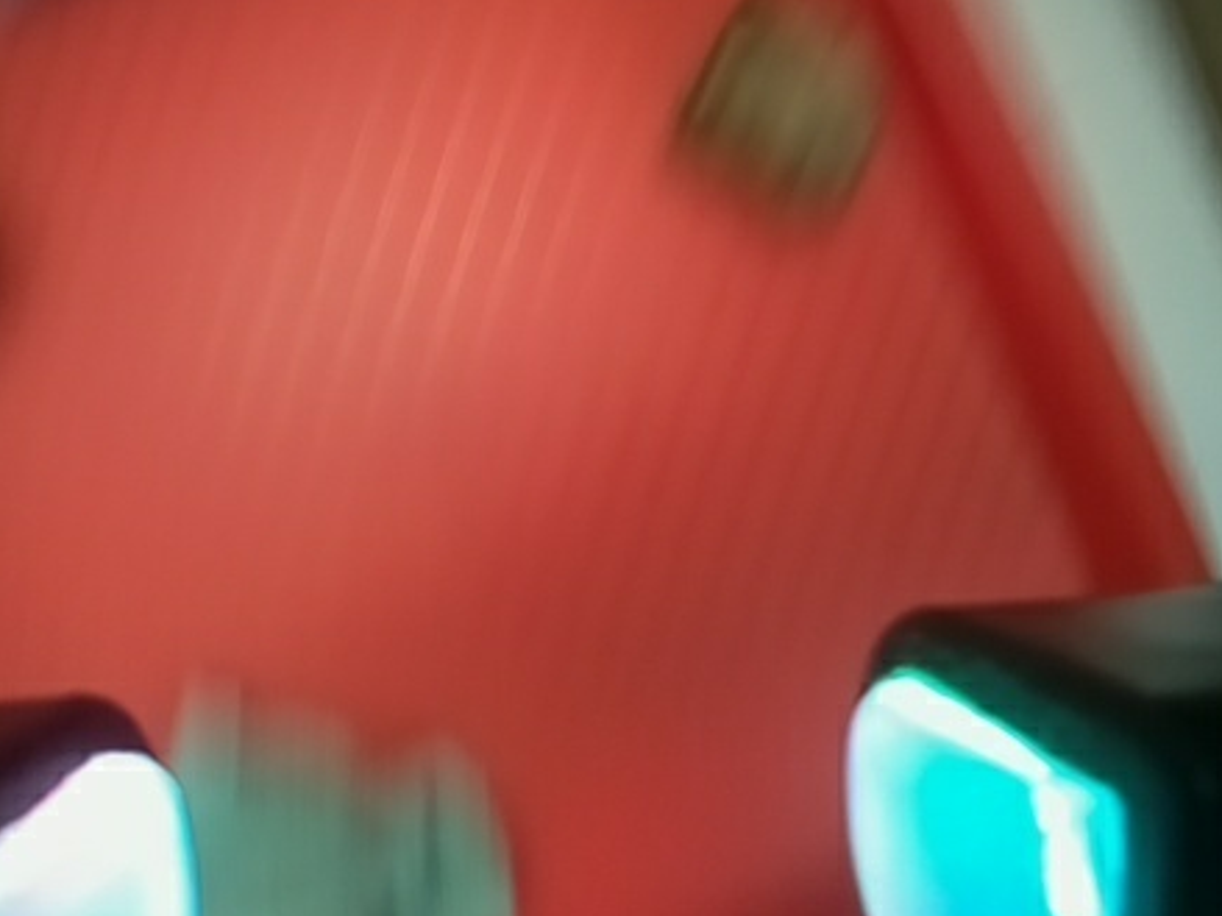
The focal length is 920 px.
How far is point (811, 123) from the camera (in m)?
0.17
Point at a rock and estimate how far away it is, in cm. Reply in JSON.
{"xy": [780, 96], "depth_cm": 17.4}
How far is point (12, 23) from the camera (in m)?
0.18
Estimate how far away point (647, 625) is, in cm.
18.8
